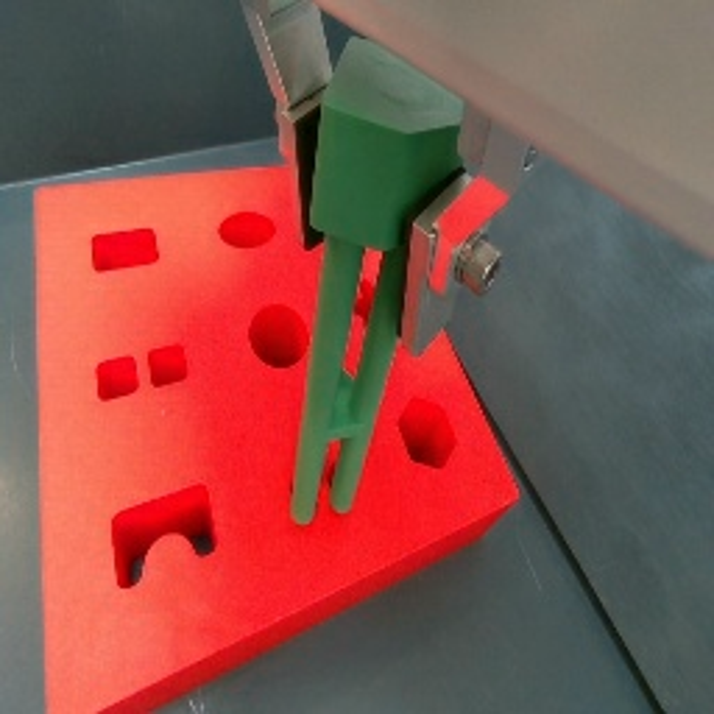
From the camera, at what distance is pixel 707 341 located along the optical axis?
0.867 feet

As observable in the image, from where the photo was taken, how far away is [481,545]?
0.922ft

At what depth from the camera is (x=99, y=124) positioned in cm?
33.9

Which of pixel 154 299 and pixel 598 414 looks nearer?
pixel 154 299

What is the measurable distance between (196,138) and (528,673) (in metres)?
0.396

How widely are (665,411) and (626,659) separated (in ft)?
0.388

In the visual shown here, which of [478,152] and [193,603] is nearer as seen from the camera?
[478,152]

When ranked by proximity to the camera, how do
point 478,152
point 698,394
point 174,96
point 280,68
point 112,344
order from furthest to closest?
point 174,96 → point 698,394 → point 112,344 → point 280,68 → point 478,152

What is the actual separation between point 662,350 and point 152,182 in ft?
1.124

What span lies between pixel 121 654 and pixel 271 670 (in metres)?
0.080

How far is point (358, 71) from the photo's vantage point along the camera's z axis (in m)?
0.120

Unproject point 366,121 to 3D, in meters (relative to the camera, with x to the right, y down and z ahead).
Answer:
(0.004, -0.043, 0.106)

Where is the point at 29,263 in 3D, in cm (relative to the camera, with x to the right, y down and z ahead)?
(-22.1, -4.8, 29.8)

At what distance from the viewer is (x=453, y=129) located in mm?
112

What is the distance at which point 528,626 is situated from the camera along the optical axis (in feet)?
0.865

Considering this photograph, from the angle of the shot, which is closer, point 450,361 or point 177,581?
point 177,581

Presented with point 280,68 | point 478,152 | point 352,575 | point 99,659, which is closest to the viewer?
point 478,152

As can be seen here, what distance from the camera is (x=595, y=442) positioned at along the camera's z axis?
0.939 ft

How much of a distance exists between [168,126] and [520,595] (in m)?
0.381

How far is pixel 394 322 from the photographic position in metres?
0.151

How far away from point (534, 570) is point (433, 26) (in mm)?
278

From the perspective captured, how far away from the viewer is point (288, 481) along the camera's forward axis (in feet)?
0.715

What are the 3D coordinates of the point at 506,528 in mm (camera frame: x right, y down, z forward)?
(106, 87, 291)
